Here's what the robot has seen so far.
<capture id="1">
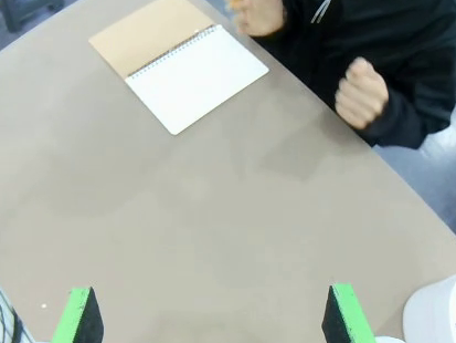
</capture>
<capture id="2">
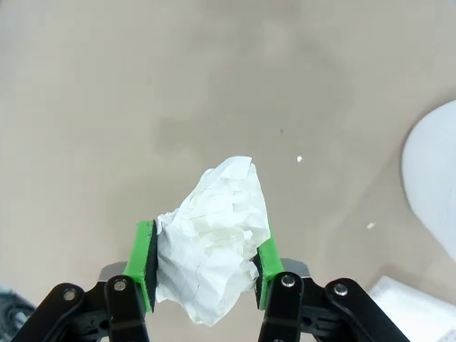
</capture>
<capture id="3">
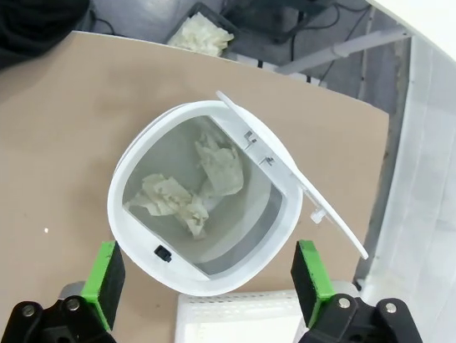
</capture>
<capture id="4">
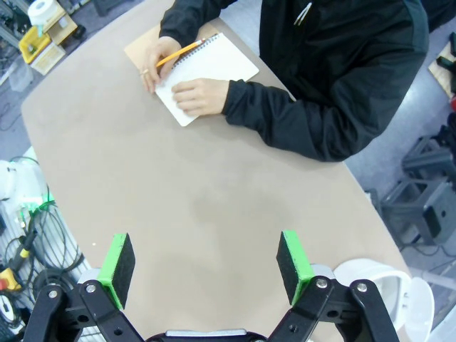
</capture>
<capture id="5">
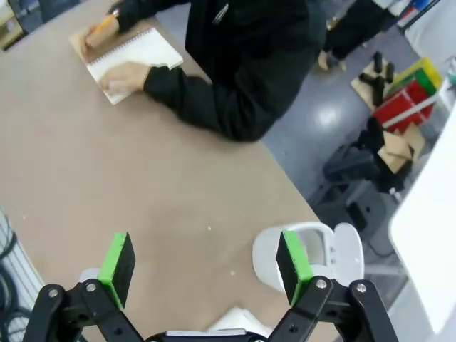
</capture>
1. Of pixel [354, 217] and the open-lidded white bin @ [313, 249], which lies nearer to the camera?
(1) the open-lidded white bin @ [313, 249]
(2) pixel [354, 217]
1
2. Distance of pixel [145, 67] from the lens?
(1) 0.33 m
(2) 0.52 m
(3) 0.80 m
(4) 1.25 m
2
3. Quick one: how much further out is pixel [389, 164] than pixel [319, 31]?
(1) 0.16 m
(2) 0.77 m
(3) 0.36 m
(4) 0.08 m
2
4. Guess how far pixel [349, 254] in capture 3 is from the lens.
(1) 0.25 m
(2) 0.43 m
2
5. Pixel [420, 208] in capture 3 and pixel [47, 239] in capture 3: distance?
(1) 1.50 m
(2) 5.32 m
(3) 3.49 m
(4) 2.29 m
1
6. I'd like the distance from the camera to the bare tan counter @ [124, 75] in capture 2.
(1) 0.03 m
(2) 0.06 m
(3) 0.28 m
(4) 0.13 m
3
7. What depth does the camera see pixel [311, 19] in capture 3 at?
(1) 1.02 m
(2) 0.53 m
1
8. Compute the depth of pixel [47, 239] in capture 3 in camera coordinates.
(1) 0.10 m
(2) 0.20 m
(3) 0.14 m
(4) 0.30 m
4
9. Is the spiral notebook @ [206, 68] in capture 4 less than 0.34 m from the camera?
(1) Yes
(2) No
2
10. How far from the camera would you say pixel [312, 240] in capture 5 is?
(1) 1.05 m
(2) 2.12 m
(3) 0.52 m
3
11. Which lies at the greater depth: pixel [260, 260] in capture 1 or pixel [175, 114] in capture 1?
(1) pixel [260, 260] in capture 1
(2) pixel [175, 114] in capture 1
2
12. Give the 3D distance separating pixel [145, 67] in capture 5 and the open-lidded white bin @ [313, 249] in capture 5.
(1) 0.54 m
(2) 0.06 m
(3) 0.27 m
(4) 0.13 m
1
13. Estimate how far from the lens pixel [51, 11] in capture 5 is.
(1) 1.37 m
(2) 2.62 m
1
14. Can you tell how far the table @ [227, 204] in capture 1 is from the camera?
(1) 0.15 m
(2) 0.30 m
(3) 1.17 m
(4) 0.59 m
4
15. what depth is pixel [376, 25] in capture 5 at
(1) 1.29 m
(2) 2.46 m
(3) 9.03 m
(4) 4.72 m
1
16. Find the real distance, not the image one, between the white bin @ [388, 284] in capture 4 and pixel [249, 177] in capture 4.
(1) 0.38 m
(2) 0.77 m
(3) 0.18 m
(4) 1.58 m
1
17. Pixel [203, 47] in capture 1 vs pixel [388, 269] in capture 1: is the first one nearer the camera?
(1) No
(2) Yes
1
